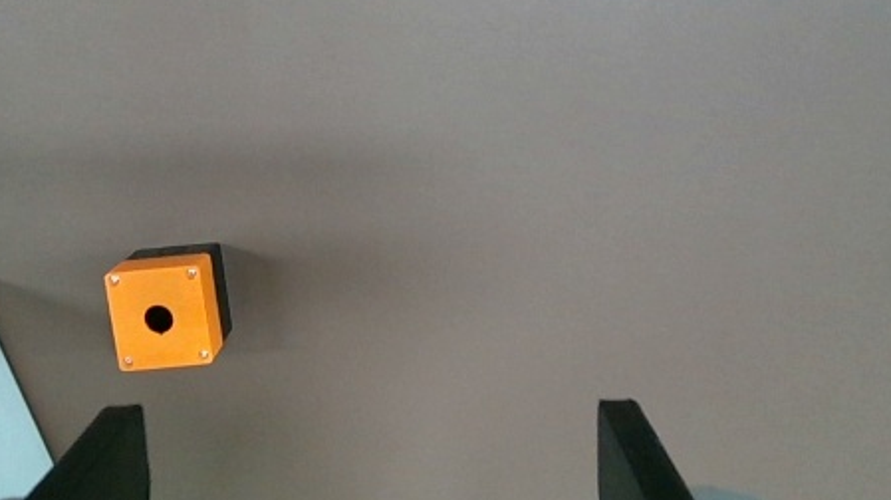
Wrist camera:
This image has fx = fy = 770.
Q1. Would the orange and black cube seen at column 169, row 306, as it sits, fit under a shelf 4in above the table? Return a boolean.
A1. true

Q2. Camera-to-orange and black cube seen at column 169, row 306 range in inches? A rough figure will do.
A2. 22in

